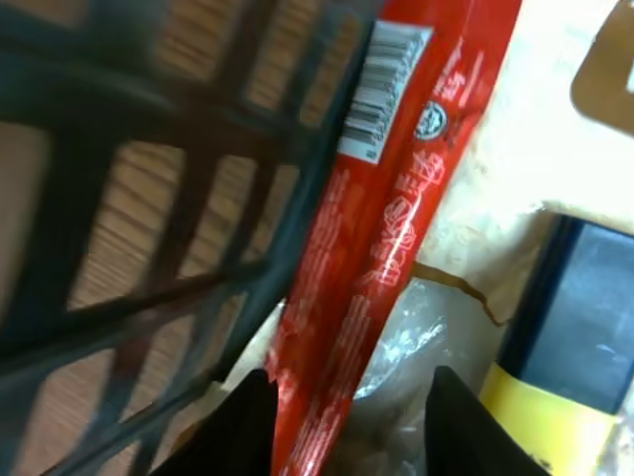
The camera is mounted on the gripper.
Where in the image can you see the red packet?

(408, 172)

